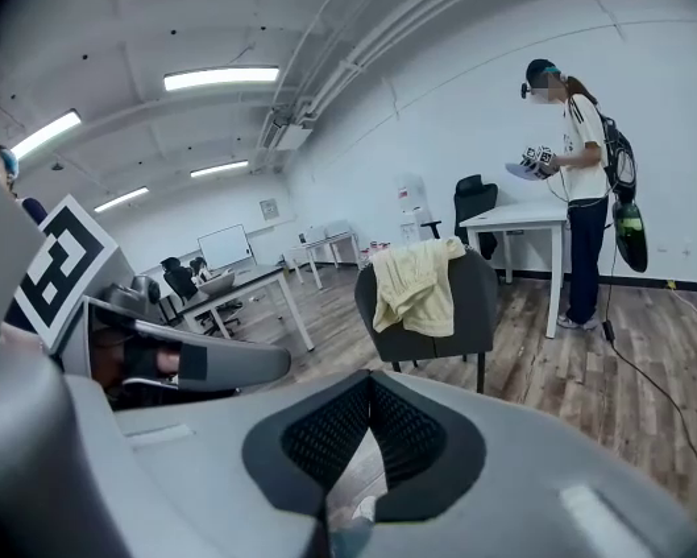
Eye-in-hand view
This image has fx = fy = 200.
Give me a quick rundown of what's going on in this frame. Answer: It's a large white room with a wood-look floor, several desks and chairs, and strip lights on the ceiling. Someone with a backpack and cap stands by a white table on the right, holding a device with black-and-white markers. Gray gripper parts fill the foreground, with a pale garment draped over a dark chair just beyond.
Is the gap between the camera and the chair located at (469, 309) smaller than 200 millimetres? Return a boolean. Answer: False
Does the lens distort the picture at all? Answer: Yes, it's a wide fisheye-style view, with straight lines like the ceiling pipes looking curved.
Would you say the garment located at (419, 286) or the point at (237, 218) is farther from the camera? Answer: point at (237, 218)
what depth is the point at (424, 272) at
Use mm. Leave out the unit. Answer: 377
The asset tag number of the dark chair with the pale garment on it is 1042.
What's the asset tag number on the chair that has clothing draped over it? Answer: That chair's asset tag number is 1042.
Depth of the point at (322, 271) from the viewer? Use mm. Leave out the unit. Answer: 4515
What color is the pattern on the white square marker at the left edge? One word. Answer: Black
